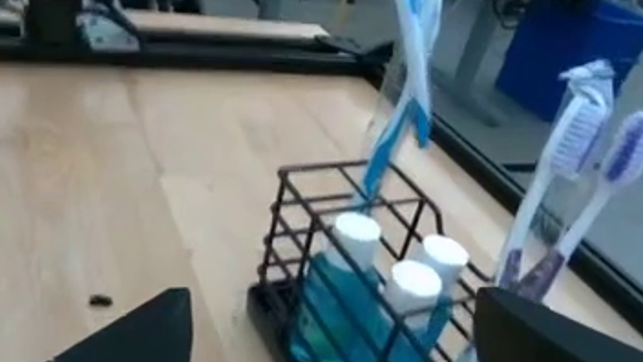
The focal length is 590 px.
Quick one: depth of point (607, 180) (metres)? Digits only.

0.24

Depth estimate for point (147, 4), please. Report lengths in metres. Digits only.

2.14

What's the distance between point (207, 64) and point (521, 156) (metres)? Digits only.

2.35

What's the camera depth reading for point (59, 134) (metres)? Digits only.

0.48

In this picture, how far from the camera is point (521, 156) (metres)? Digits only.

2.76

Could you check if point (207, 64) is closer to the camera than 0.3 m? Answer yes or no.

no

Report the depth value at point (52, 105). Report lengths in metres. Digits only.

0.51

